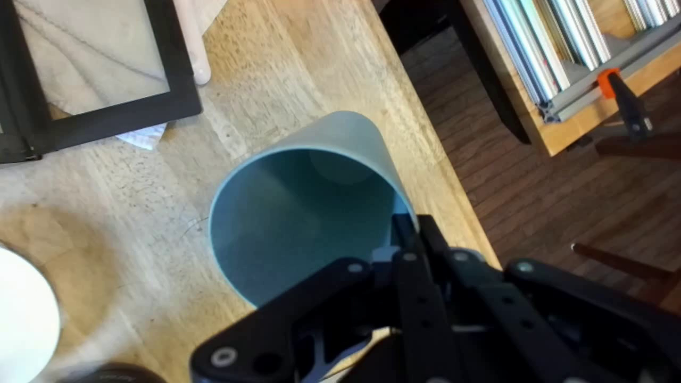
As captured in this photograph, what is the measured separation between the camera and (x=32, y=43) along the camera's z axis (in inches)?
15.31

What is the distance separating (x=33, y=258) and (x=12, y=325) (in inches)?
2.83

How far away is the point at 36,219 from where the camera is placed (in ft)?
1.387

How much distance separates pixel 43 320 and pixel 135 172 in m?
0.181

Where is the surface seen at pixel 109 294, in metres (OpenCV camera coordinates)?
(-0.265, 0.114, 0.443)

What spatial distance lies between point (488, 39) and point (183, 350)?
575mm

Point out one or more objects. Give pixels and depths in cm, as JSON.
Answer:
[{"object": "cup", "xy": [297, 223], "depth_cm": 23.5}]

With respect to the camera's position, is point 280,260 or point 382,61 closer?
point 280,260

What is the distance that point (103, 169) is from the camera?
43.0 cm

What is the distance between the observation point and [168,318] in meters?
0.456

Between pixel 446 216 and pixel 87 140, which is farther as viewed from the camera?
pixel 446 216

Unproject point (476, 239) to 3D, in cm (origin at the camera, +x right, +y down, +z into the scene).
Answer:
(17.7, 6.0, 51.8)

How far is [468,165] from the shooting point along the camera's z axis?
1.520 meters

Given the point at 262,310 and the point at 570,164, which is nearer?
the point at 262,310

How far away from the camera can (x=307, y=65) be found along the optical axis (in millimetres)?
458

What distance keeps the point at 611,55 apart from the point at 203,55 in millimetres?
540

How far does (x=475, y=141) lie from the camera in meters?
1.514

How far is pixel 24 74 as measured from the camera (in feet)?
1.264
